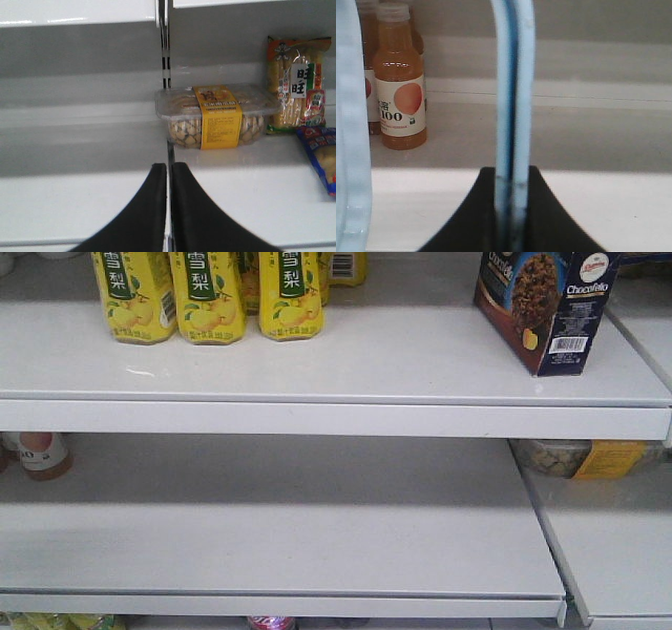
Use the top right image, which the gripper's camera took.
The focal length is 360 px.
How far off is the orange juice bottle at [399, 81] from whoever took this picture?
about 0.493 meters
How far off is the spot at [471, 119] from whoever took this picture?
about 0.621 meters
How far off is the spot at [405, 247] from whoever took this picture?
about 0.384 meters
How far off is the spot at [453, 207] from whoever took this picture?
about 0.432 meters
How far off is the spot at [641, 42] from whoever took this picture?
about 0.607 meters
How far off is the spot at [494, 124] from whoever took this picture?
about 0.611 meters
